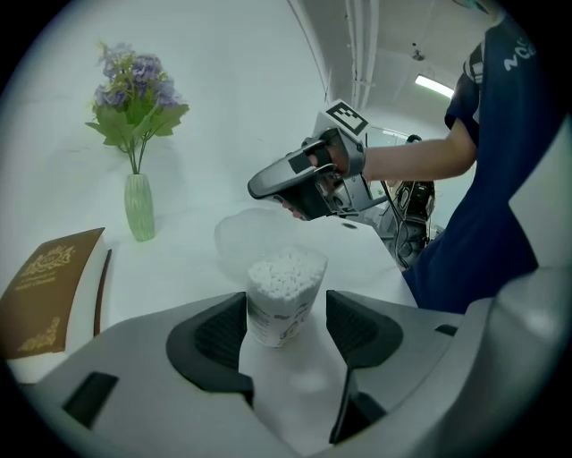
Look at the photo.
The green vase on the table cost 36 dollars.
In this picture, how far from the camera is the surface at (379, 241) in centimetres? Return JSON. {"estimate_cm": 40.2}
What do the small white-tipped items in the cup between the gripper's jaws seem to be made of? Cotton, at least the tips
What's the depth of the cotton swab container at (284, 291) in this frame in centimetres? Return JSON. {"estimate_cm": 7.3}
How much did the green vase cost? 36 dollars
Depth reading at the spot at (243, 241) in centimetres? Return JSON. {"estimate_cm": 27.5}
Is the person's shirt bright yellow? No, it's dark blue.
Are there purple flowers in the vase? Yes, there are.
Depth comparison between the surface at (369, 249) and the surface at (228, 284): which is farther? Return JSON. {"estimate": "surface at (369, 249)"}
